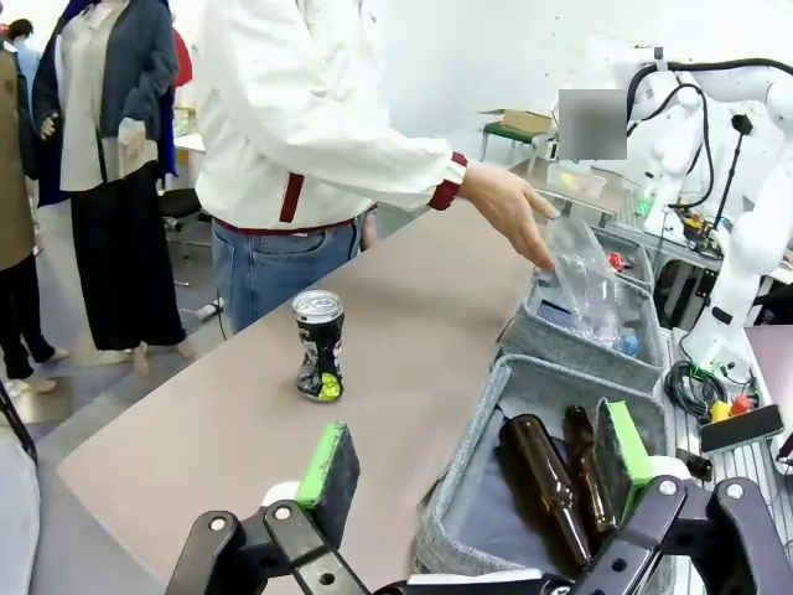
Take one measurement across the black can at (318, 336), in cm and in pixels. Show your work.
Physical size ≈ 13.2 cm
Endpoints: (318, 290), (318, 399)
Size in the image = 399 - 290 = 109 px
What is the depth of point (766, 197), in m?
0.70
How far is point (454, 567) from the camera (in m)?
0.31
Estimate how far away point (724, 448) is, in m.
0.59
